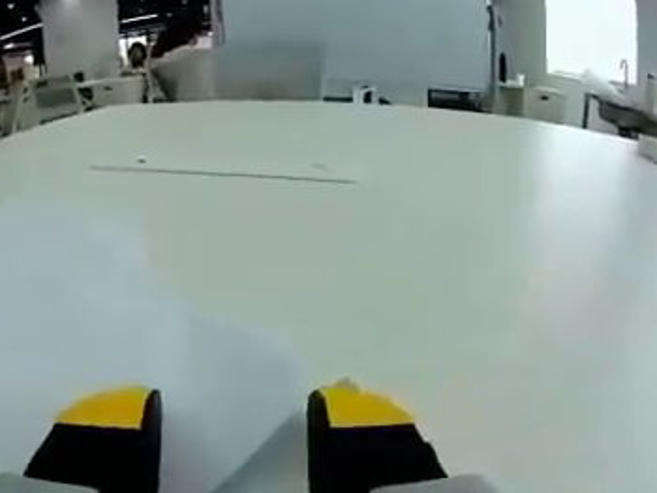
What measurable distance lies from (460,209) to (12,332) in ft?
1.023

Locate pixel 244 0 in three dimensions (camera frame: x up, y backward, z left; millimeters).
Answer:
(750, -1019, 220)

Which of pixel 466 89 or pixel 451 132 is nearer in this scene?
pixel 451 132

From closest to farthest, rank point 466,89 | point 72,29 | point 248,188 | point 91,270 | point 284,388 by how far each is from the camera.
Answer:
point 284,388, point 91,270, point 248,188, point 466,89, point 72,29

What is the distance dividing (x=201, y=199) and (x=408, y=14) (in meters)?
1.082

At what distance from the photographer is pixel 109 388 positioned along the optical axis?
12.5 cm

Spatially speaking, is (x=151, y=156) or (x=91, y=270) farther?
(x=151, y=156)

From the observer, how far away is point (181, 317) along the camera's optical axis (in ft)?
0.558

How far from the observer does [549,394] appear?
136 millimetres

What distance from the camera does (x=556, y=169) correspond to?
440mm

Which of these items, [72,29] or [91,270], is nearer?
[91,270]

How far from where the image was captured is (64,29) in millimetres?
4202

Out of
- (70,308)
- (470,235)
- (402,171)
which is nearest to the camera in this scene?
(70,308)

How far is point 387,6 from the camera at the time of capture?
1053 millimetres

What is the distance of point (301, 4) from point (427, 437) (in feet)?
3.987

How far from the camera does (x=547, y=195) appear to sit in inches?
13.72

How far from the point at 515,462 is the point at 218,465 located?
0.098m

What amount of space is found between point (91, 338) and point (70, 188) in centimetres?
25.1

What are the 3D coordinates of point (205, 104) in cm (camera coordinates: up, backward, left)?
(34.8, -88.2, 29.0)

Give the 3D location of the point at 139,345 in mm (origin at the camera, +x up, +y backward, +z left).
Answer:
(-44, -149, 77)

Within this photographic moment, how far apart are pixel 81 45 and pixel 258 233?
6.228 metres

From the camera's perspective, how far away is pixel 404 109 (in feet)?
2.680

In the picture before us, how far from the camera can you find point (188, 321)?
6.63 inches
